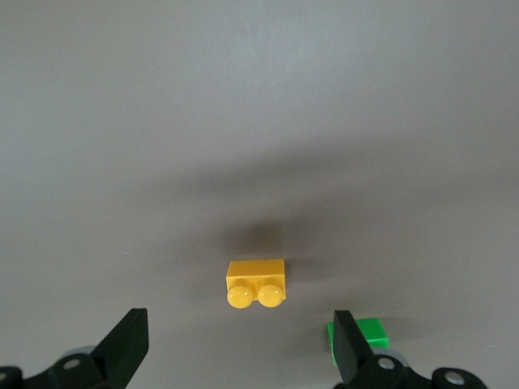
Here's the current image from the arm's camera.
The lateral offset of the small orange-yellow plastic block seen at (255, 279) from the gripper fingertips is 0.1 inches right.
The remaining forward travel before the fingers are even with the small orange-yellow plastic block seen at (255, 279) is 6.1 inches.
